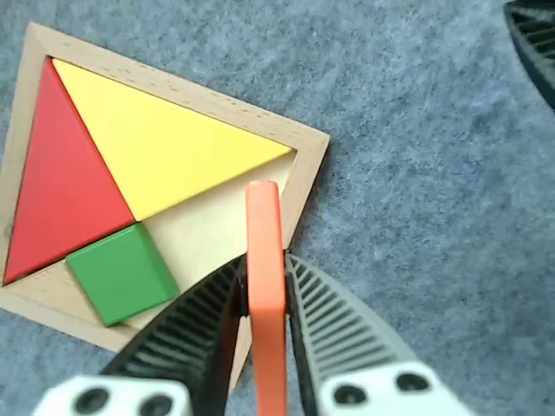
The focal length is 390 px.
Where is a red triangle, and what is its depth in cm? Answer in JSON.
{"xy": [60, 182], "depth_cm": 15.9}
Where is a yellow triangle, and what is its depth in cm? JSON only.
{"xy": [165, 143], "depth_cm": 15.1}
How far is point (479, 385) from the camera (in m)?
0.171
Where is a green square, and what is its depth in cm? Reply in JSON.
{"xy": [121, 270], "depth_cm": 16.4}
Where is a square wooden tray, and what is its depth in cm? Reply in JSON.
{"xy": [310, 165], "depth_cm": 14.8}
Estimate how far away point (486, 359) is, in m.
0.168
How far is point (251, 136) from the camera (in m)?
0.147
